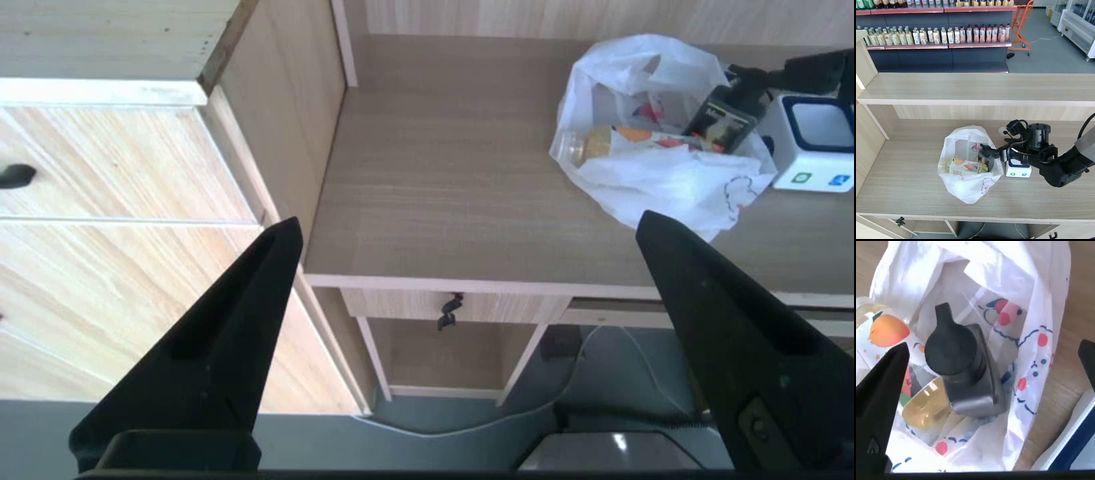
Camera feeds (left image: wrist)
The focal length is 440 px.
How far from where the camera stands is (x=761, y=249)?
1.687 feet

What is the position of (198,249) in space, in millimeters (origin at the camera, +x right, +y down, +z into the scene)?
(-222, -1, 438)

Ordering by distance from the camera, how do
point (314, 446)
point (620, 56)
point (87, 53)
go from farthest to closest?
point (314, 446), point (620, 56), point (87, 53)

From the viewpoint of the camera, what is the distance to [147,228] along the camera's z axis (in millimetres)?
410

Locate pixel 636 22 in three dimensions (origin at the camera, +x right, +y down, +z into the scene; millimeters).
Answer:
(341, -366, 709)

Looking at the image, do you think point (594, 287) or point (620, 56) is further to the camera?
point (620, 56)

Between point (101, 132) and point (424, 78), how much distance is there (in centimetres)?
47.3

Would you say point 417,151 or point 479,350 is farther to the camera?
point 479,350

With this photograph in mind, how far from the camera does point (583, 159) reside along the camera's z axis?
531mm

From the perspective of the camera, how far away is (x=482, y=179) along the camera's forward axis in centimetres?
57.1

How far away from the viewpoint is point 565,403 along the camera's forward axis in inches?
43.08

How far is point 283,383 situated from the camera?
2.713 ft

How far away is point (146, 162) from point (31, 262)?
26.8 cm

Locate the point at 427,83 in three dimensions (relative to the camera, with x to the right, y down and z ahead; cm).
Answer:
(0.6, -25.5, 67.7)

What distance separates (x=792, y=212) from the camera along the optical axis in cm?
54.6

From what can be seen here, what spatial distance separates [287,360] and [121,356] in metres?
0.295

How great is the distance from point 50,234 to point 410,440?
0.844 meters

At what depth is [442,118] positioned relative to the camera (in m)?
0.635

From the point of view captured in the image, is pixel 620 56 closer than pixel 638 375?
Yes

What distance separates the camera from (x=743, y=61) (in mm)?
712

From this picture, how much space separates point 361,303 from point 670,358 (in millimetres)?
948

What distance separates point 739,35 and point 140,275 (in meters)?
0.940

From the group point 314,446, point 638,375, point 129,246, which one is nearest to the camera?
point 129,246
